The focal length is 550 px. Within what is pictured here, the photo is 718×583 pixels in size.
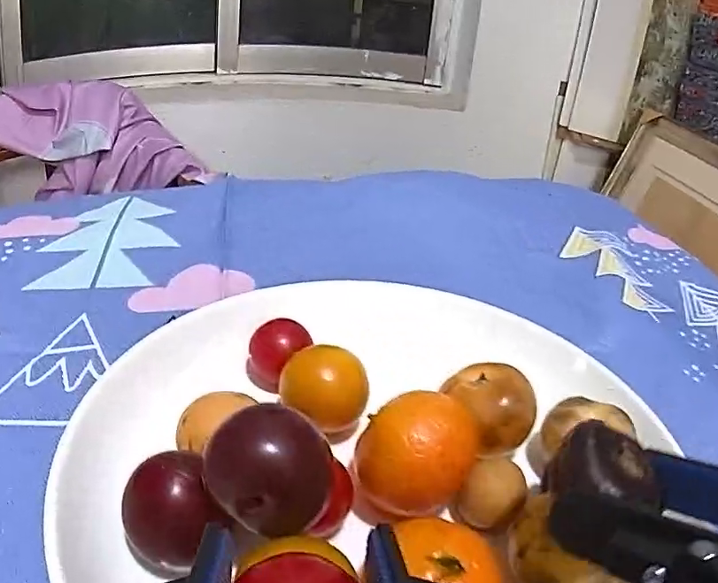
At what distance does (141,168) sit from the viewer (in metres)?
0.841

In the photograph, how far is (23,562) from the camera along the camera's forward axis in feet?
0.510

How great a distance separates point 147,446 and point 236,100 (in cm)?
114.6

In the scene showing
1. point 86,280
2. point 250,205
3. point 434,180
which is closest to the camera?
point 86,280

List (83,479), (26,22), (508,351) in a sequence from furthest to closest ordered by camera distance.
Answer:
(26,22) > (508,351) > (83,479)

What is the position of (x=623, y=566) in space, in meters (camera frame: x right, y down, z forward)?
(0.064, 0.060, 0.104)

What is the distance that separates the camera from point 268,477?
0.139m

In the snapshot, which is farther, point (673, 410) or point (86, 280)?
point (86, 280)

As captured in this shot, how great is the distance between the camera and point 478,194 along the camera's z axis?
0.537 metres

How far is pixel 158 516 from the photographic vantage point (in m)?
0.146

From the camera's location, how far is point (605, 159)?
4.905 ft

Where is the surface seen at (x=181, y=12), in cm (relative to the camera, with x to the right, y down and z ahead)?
(-40.3, -71.3, 117.6)

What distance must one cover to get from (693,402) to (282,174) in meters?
1.144

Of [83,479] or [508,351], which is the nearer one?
[83,479]

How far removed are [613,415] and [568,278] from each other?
22.2 centimetres

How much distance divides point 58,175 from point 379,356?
0.865 m

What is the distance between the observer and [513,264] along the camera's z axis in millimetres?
421

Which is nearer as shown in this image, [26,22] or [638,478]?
[638,478]

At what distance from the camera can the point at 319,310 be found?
0.278 m

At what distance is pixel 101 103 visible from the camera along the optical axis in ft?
2.815

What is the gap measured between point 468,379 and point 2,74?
1.380 metres

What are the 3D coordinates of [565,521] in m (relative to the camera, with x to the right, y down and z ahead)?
(0.056, 0.058, 0.127)

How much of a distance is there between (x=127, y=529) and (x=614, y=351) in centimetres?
31.2
